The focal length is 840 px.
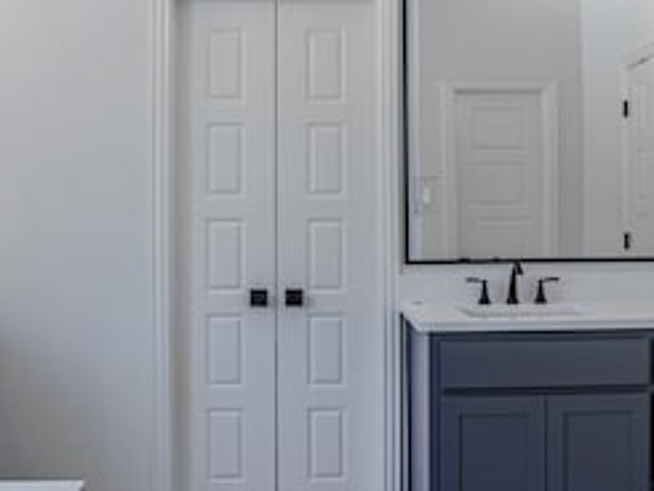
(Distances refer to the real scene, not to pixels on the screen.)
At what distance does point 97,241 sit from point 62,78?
0.62 m

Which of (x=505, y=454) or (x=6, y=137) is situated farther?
(x=6, y=137)

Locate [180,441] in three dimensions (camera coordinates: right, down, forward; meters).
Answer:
(-0.56, 0.74, 3.26)

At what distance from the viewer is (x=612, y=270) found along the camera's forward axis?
3170 mm

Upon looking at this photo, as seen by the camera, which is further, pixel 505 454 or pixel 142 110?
pixel 142 110

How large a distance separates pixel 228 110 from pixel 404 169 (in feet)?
2.33

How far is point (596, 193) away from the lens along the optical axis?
3.14 meters

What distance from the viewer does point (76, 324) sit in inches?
125

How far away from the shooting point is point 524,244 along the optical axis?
10.3 ft

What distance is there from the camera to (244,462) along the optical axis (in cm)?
328

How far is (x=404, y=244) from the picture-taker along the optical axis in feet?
10.3

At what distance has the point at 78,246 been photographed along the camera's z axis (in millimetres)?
3160

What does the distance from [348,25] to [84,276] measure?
4.52 ft

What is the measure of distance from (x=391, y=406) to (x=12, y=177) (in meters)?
1.66

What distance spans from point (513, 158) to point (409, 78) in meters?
0.49

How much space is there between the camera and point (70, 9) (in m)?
3.10

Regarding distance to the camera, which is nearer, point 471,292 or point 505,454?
point 505,454

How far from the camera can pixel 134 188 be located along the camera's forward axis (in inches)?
124

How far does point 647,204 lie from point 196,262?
1.73 metres

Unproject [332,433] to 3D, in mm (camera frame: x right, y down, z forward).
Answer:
(22, 718, 3270)

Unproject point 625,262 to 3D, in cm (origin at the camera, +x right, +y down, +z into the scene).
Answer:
(113, 6, 317)
